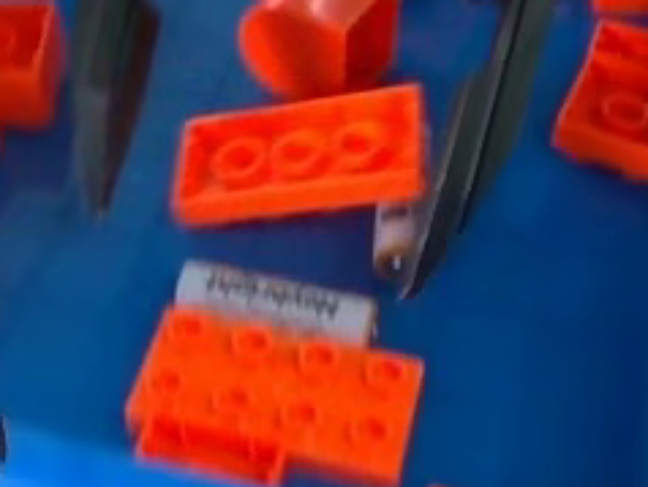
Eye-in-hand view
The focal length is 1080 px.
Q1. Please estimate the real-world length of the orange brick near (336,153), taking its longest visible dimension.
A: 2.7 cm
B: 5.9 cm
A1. B

